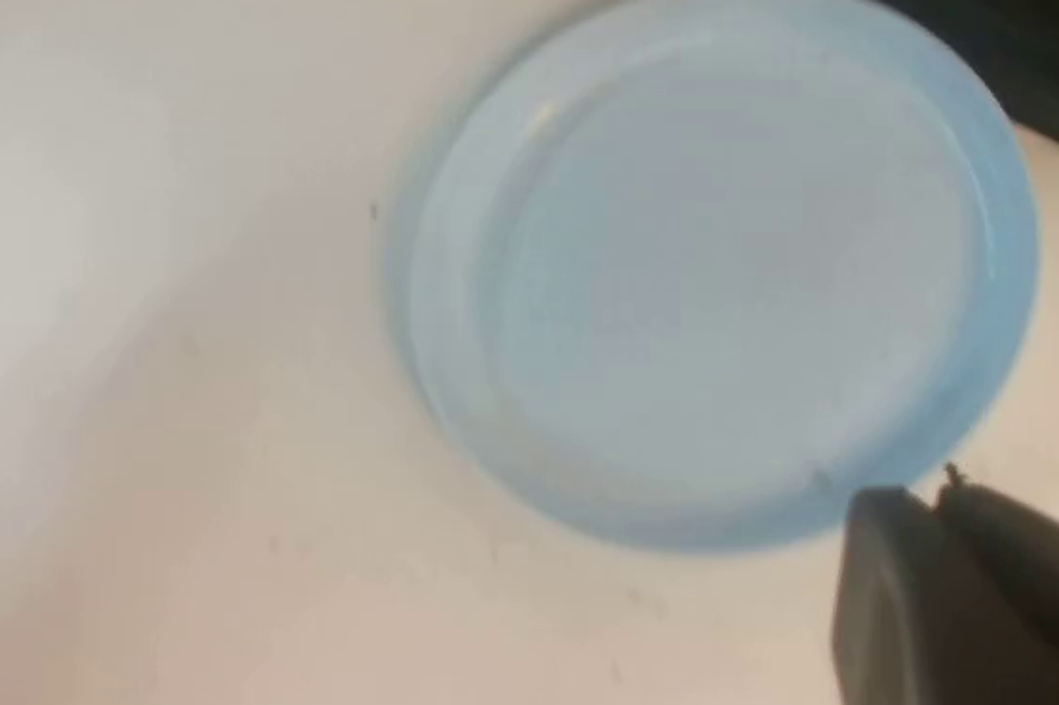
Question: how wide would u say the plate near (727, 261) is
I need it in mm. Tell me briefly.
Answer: Around 190 mm across.

